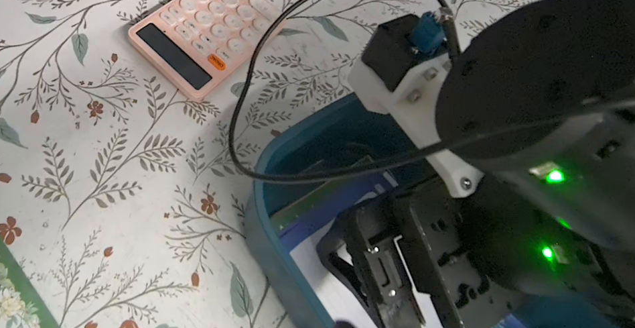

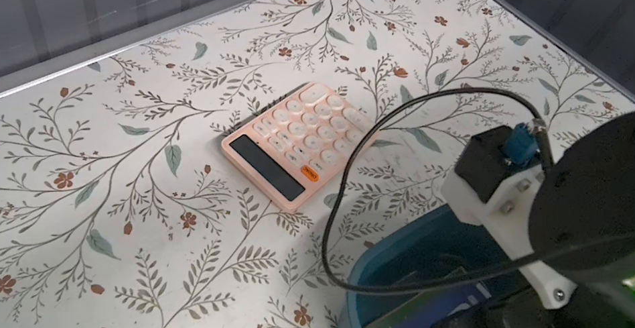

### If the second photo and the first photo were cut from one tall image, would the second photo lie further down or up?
up

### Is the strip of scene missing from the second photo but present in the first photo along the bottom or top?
bottom

